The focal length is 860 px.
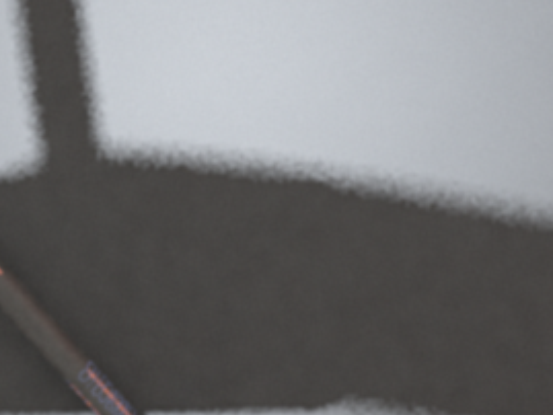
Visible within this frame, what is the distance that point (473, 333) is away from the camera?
24.0cm

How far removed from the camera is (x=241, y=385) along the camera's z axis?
0.234 metres

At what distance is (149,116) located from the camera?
21.0 centimetres

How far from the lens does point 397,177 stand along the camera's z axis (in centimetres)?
22.5

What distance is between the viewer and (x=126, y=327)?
224mm

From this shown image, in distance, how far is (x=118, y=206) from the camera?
21.5 cm

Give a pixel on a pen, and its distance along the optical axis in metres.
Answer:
(13,296), 0.209 metres

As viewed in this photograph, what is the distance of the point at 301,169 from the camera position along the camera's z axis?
0.220 meters
